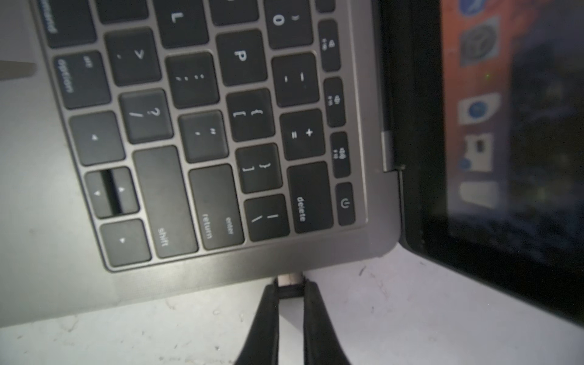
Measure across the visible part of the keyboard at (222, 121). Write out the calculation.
Actual size ≈ 10.8 cm
Edges: (67, 136), (355, 109)
Size in pixels = √((355 - 67)² + (136 - 109)²) = 289 px
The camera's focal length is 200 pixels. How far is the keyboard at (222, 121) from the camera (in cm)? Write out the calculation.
Distance from the camera = focal length × actual size / size in pixels = 200 × 10.8 / 289 = 7.5 cm
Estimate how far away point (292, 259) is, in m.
0.090
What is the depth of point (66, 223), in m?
0.080
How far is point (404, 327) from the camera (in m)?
0.107
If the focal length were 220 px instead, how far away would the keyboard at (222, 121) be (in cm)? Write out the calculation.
Distance from the camera = focal length × actual size / size in pixels = 220 × 10.8 / 289 = 8.2 cm
